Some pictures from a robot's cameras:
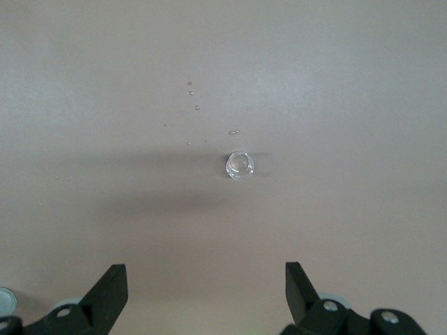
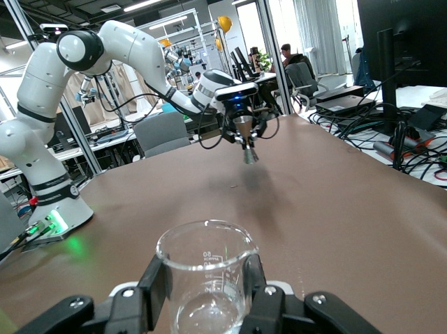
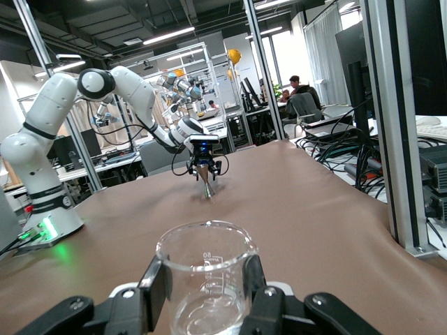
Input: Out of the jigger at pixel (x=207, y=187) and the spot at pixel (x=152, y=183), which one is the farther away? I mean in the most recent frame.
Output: The spot at pixel (x=152, y=183).
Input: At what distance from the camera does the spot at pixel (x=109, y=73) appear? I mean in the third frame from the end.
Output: 531 mm.
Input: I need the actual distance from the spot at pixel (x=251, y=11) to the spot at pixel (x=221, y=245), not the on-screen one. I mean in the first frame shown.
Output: 477 mm.
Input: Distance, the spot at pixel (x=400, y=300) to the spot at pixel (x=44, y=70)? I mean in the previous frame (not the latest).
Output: 984 mm.
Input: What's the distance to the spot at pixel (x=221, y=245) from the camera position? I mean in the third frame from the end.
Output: 595 mm.
